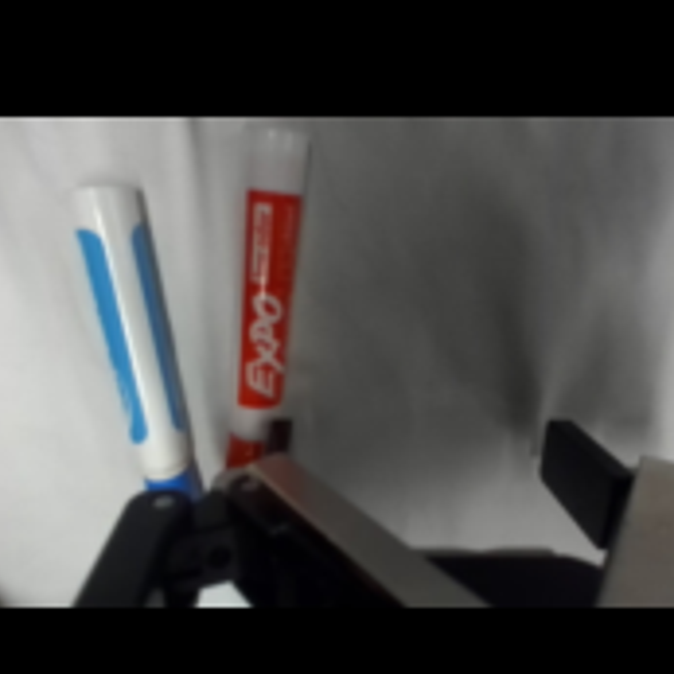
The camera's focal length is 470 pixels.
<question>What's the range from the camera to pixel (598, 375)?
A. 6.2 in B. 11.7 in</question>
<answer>A</answer>
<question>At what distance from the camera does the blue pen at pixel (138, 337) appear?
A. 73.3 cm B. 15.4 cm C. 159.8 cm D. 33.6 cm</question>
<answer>B</answer>
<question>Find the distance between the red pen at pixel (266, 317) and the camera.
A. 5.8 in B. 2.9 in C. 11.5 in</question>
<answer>A</answer>
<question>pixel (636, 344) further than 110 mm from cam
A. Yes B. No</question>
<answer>A</answer>
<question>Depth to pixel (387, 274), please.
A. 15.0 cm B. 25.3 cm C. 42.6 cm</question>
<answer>A</answer>
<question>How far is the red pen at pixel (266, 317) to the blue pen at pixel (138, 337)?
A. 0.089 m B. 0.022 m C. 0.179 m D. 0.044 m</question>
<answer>D</answer>
